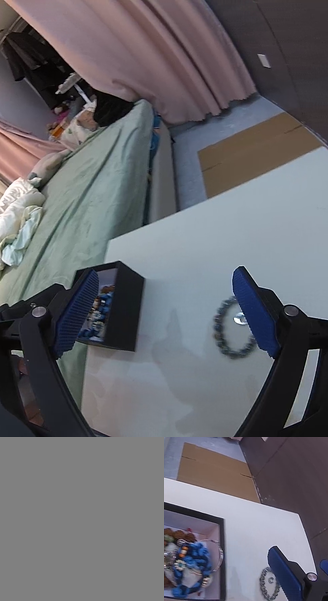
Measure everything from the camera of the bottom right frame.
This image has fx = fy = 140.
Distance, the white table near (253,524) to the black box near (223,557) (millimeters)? 163 mm.
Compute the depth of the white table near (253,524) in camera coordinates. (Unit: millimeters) 329 mm.
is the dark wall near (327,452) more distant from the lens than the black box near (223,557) Yes.
